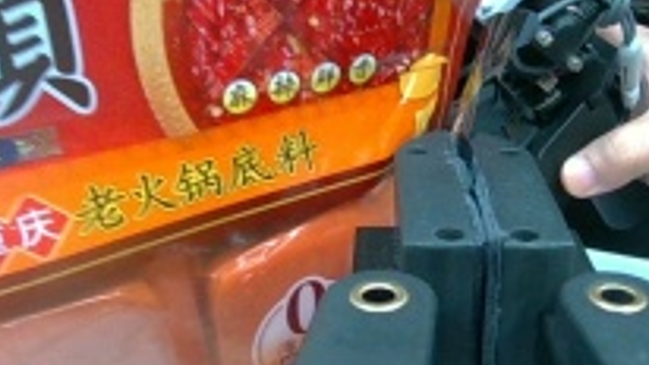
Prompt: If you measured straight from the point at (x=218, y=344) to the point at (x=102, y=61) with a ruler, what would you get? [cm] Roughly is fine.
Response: In the real scene, the point at (x=218, y=344) and the point at (x=102, y=61) are separated by 8 cm, point to point.

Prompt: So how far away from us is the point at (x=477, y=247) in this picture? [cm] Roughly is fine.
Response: The camera is separated from the point at (x=477, y=247) by 9 cm.

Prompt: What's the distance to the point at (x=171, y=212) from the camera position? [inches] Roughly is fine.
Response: From where the picture was taken, the point at (x=171, y=212) is about 7 in away.

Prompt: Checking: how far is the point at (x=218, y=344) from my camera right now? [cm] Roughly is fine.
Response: From where the picture was taken, the point at (x=218, y=344) is about 18 cm away.

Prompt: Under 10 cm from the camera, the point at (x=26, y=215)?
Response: no

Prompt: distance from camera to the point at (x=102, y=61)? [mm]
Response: In camera coordinates, the point at (x=102, y=61) has a depth of 147 mm.

